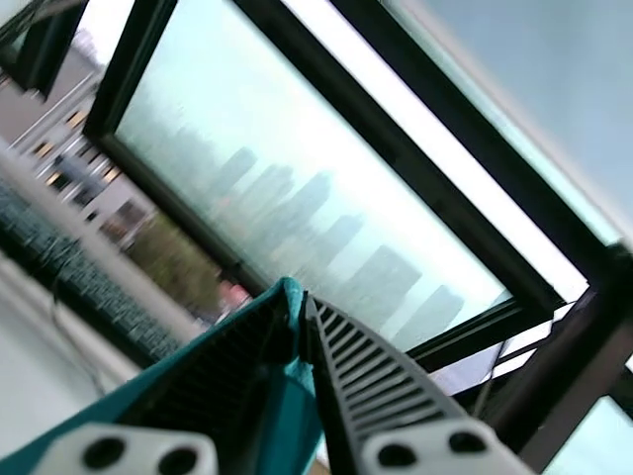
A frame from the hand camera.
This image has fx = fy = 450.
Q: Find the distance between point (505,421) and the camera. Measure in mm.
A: around 622 millimeters
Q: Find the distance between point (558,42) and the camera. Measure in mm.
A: around 501 millimeters
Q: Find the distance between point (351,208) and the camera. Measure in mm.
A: around 692 millimeters
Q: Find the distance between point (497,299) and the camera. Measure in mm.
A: around 718 millimeters
